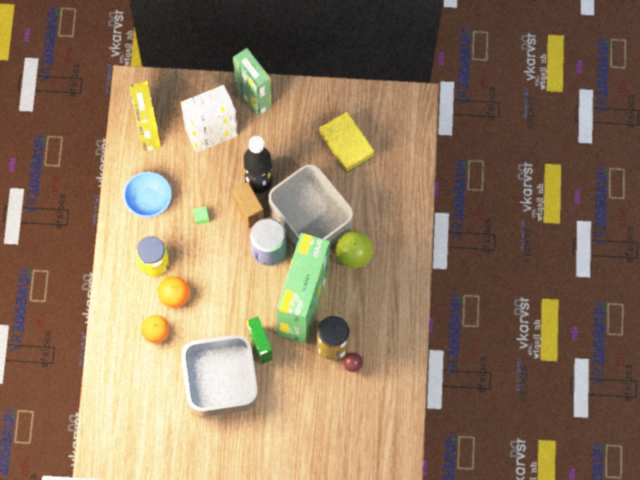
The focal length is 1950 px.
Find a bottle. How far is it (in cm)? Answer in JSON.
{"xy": [258, 166], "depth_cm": 411.8}
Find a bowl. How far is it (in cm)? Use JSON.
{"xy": [147, 194], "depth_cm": 425.6}
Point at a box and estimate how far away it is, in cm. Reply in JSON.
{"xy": [252, 81], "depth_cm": 416.6}
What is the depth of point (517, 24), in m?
5.151
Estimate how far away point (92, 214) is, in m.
4.975
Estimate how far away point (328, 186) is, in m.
4.210
